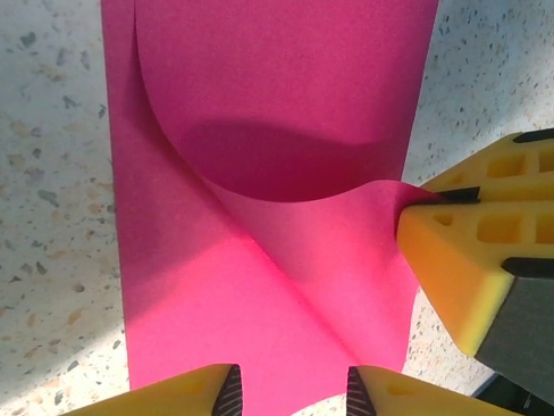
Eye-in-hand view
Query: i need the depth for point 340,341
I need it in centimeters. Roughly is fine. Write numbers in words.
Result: Sixteen centimetres.
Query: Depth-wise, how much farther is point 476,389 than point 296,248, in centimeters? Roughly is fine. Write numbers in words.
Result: Seventeen centimetres.
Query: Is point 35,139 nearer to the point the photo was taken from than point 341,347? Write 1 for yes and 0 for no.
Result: 1
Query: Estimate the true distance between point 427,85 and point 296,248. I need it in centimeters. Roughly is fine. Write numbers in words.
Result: Eight centimetres.
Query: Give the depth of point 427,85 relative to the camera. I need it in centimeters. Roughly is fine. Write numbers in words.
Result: Fifteen centimetres.
